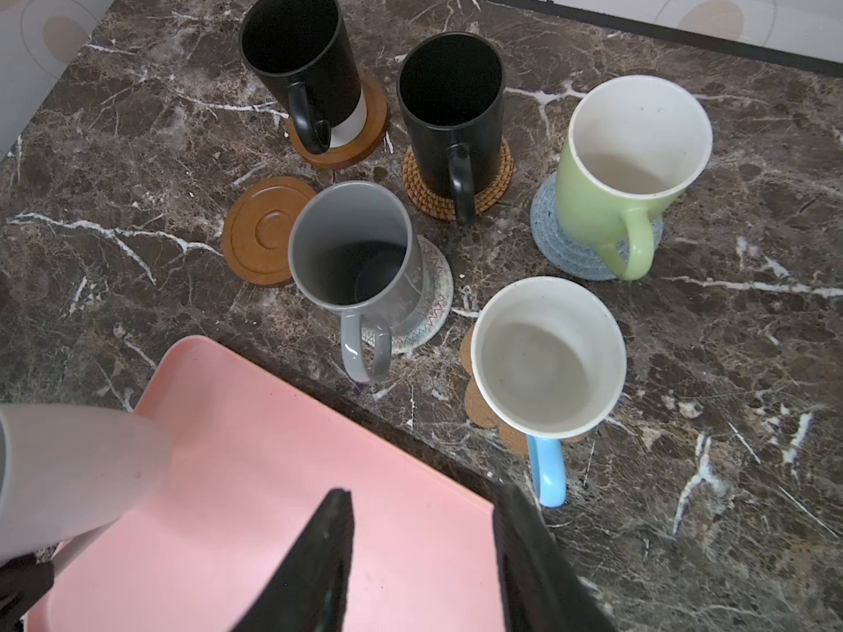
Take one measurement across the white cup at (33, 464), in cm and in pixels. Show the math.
Real span ≈ 7.9 cm
Edges: (14, 404), (58, 542)
Span in pixels = √((58 - 14)² + (542 - 404)²) = 145 px
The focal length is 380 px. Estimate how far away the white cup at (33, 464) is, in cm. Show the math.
Distance from the camera = focal length × real span / span in pixels = 380 × 7.9 / 145 = 20.7 cm
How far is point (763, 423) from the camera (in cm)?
27.7
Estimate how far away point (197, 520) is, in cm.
32.2
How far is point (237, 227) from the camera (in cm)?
38.3
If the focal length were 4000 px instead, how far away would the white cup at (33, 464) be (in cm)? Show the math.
Distance from the camera = focal length × real span / span in pixels = 4000 × 7.9 / 145 = 217.9 cm
